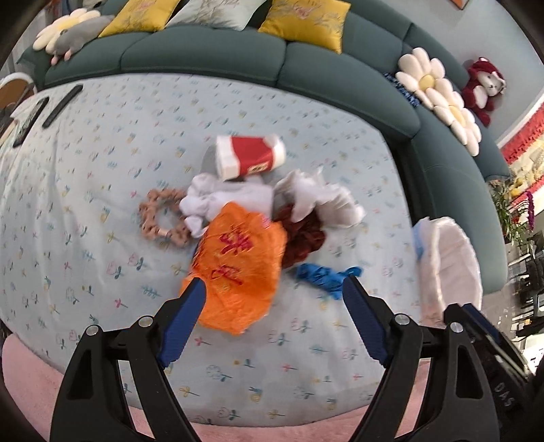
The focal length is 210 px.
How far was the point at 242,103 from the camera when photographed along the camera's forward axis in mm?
348

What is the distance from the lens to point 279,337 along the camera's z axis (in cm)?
20.0

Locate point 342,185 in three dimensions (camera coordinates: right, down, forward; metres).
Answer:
(0.110, -0.056, 0.316)

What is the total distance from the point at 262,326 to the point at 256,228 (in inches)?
4.14

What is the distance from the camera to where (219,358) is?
176mm

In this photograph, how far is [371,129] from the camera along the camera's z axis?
0.432 metres

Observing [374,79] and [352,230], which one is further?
[374,79]

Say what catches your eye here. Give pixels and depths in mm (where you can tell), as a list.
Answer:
- flowered tablecloth [85,211]
- blue strip [323,275]: 224 mm
- beige ring [159,221]
- dark red scrunchie [302,238]: 231 mm
- orange plastic bag [237,265]: 191 mm
- red-and-white paper cup [250,156]: 245 mm

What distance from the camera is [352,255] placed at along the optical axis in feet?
0.876

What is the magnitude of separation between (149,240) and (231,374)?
0.171 m

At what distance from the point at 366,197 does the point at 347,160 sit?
7.5cm

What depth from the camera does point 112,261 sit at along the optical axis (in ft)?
0.601

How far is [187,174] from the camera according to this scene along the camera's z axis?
0.842ft

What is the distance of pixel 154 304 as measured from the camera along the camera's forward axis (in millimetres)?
180

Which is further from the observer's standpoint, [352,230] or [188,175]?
[352,230]

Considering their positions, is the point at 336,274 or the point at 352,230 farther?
the point at 352,230

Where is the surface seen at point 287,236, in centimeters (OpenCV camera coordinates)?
(1.5, 1.7, 22.1)

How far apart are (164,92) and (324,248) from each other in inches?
16.02
